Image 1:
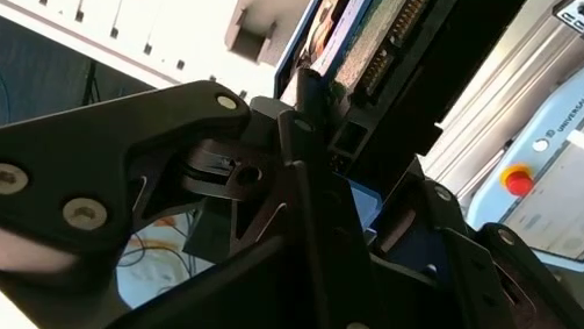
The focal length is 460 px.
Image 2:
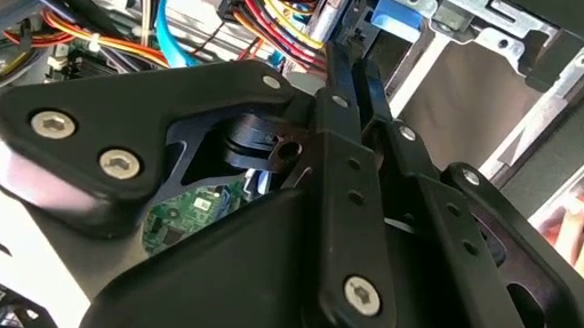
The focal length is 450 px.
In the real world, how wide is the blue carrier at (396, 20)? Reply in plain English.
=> From the image, the width of the blue carrier at (396, 20) is estimated at 10 millimetres.
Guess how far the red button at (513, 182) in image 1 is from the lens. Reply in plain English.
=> The distance between the lens and the red button at (513, 182) in image 1 is 534 millimetres.
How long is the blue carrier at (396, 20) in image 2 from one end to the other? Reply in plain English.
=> Tip to tip, the blue carrier at (396, 20) in image 2 measures about 17 millimetres.
